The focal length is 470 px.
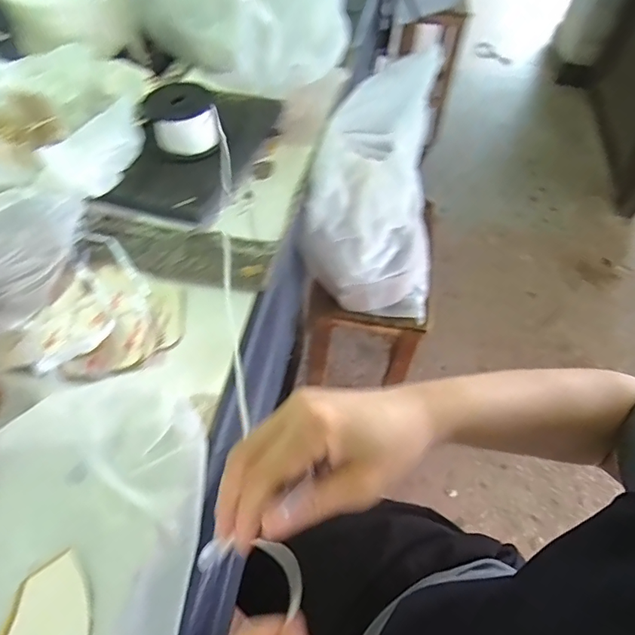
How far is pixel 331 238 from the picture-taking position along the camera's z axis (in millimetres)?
697

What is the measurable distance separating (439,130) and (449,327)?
0.927m

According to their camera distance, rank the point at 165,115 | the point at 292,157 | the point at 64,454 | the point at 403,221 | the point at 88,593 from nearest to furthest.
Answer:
1. the point at 88,593
2. the point at 64,454
3. the point at 165,115
4. the point at 292,157
5. the point at 403,221

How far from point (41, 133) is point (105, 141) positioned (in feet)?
0.276

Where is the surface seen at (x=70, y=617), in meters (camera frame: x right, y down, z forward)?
(-0.176, 0.214, 0.334)

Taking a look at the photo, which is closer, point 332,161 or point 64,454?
point 64,454

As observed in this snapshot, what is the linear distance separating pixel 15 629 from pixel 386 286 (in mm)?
630

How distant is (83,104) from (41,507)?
54.0 cm

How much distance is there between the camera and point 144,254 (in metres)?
0.554

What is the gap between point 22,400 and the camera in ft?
1.437

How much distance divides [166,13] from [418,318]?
2.193ft

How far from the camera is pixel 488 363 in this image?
5.125ft

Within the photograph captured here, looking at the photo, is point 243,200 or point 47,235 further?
point 243,200

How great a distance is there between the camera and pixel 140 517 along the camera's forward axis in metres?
0.374

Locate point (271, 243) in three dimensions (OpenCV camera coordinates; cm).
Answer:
(-5.5, -8.8, 55.8)

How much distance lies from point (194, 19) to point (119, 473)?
715 millimetres

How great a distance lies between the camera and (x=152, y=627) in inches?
13.33

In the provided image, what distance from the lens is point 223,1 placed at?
691 millimetres

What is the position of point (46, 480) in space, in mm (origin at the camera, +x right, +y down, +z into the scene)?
(-224, 135, 387)

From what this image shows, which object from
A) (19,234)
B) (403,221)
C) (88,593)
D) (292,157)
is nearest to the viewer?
(88,593)

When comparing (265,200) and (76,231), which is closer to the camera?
(76,231)

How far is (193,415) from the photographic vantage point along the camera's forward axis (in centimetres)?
42.1

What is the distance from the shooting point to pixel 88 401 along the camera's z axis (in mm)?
416
